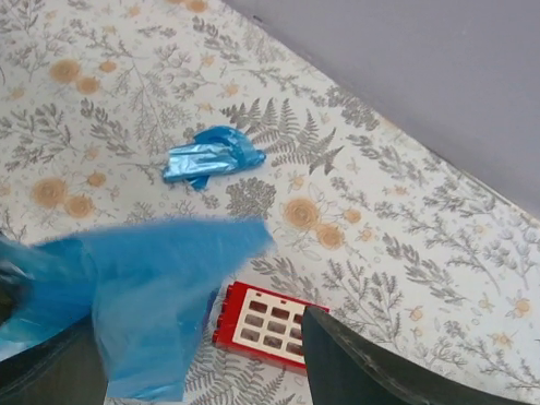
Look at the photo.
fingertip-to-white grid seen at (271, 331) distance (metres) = 0.26
